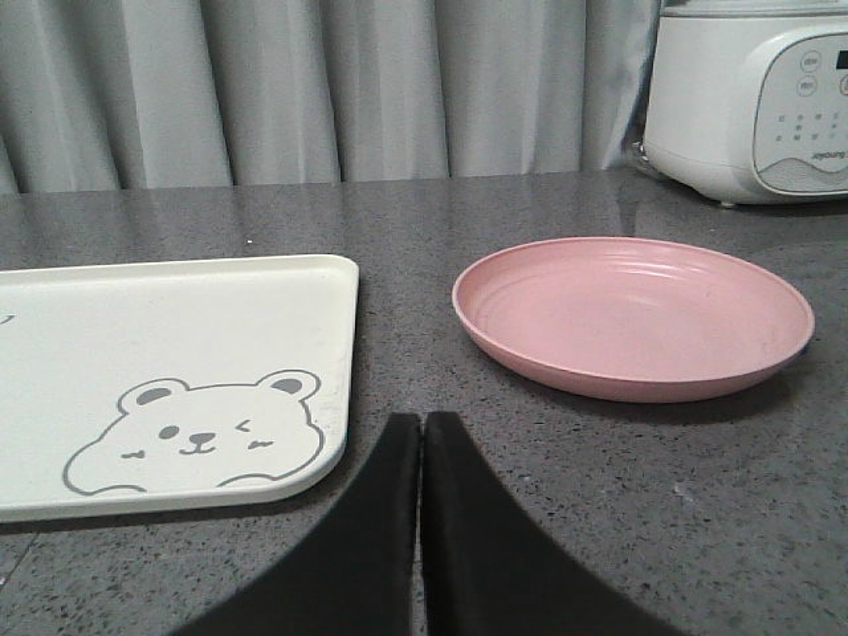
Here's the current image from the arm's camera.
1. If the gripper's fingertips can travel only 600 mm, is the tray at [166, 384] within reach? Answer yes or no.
yes
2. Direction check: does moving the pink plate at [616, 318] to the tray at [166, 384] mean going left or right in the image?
left
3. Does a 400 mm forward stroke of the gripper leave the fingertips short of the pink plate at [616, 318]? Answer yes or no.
no
